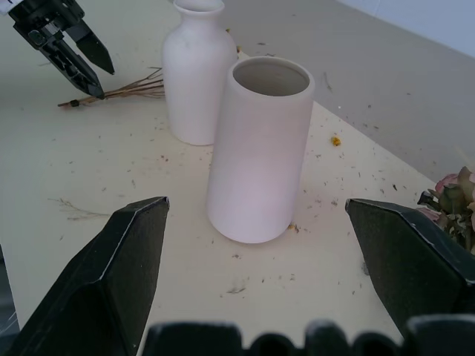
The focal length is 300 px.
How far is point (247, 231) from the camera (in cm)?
25.1
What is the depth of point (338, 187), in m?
0.319
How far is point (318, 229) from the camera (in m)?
0.280
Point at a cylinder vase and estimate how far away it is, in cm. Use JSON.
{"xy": [257, 148], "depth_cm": 19.9}
